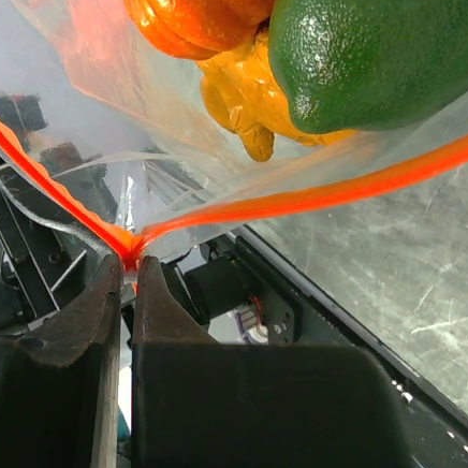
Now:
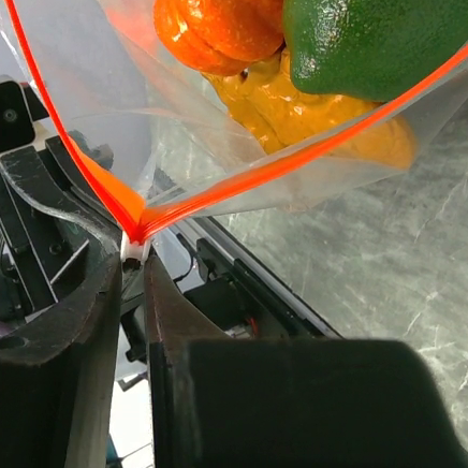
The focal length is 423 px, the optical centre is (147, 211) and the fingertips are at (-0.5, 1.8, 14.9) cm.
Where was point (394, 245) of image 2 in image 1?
[403, 215]
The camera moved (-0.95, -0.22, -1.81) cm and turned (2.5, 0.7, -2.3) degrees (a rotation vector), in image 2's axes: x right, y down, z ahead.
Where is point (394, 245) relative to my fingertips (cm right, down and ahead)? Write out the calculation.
In image 1: (403, 215)
Lens distortion: small
Corrected for the turn = (403, 215) rotated by (-2.5, -0.7, 2.3) degrees = (396, 243)
Shift in x = 396 - 394 = 2 px, too small to triangulate
Depth by eye ≈ 28.1 cm
Right of the camera ≈ 16.6 cm
Down from the camera ≈ 2.3 cm
From the fingertips = (right, down, depth) - fingertips = (16.6, 2.3, 28.1) - (-0.5, 1.8, 14.9) = (17.1, 0.5, 13.2) cm
Between the fingers? no
